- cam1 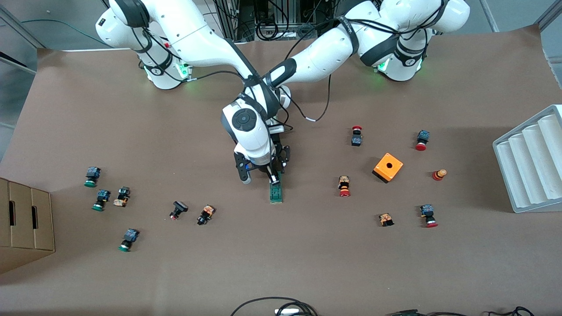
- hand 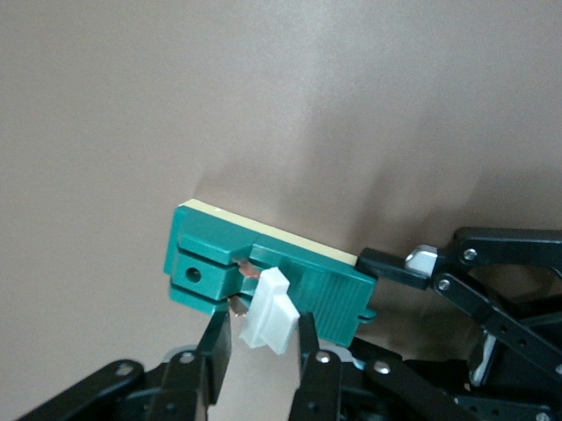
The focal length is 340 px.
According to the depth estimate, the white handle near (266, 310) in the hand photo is 16.1 centimeters from the camera.
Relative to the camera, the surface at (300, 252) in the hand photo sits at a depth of 18.3 centimeters.
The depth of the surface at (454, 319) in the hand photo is 19.6 centimeters.
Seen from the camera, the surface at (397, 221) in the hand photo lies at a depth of 19.0 centimeters.
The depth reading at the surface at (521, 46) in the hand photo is 15.8 centimeters.
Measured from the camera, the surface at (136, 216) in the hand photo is 22.4 centimeters away.
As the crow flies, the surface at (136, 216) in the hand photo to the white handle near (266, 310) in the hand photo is 11.8 centimeters.
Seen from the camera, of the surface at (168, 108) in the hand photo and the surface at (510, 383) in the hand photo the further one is the surface at (168, 108) in the hand photo.
